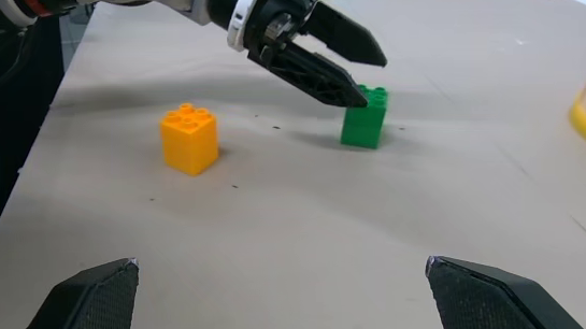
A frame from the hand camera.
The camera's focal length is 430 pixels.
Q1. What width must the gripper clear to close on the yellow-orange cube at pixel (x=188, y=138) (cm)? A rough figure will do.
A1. 4 centimetres

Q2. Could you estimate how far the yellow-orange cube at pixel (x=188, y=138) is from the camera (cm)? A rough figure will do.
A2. 29 centimetres

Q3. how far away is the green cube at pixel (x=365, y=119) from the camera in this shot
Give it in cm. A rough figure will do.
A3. 33 centimetres

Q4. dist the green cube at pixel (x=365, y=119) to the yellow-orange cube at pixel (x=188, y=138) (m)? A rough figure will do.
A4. 0.14 metres

